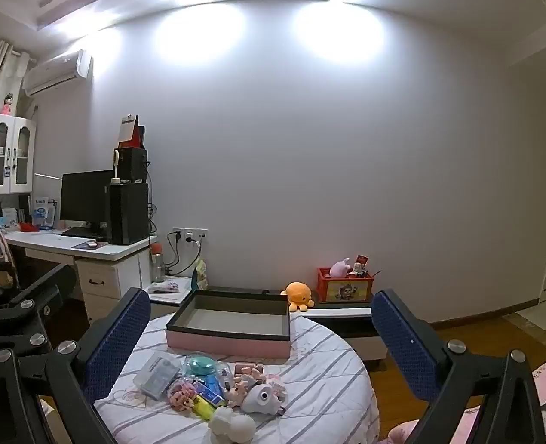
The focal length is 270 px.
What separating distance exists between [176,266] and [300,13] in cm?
201.7

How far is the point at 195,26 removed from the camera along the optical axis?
1.50 metres

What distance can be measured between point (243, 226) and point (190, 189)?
1.376 feet

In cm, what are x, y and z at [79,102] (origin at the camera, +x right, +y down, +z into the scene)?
(-157.3, -98.0, 157.8)

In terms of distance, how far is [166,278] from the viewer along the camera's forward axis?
5.412 feet

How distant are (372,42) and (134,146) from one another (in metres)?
1.77

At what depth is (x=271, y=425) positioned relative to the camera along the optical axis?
0.32m

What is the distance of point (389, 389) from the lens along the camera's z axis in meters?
1.15

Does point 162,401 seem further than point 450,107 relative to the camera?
No

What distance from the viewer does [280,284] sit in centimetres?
170.0

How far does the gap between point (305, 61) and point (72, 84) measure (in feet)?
6.38

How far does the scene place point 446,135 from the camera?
1.56m

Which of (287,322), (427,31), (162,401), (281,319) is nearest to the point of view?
(162,401)

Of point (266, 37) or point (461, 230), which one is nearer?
point (266, 37)

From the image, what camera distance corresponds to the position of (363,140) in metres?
1.59

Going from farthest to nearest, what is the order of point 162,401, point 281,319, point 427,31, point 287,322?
point 427,31 > point 281,319 > point 287,322 > point 162,401

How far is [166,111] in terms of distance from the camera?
1.58 meters

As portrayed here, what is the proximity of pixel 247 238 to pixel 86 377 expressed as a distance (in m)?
1.61

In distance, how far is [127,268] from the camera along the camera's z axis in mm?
1278

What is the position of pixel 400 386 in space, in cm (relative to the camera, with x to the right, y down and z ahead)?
(72.7, 92.5, 115.7)

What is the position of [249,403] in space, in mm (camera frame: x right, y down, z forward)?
(-32, 287, 346)

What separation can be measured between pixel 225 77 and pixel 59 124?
1.51 meters

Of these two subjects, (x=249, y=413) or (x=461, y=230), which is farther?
(x=461, y=230)
